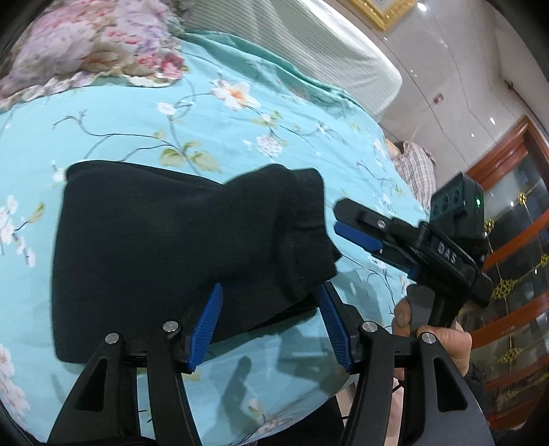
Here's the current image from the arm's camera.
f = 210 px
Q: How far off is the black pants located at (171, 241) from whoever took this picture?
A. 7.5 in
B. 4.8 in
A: B
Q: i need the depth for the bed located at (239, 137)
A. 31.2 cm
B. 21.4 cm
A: A
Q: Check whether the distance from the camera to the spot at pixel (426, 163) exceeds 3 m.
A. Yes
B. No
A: B
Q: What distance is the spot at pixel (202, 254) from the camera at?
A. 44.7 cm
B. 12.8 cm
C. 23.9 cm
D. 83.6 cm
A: B
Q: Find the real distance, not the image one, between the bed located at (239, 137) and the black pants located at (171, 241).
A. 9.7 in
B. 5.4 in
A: A
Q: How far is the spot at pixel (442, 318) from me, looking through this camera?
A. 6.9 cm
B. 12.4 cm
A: B
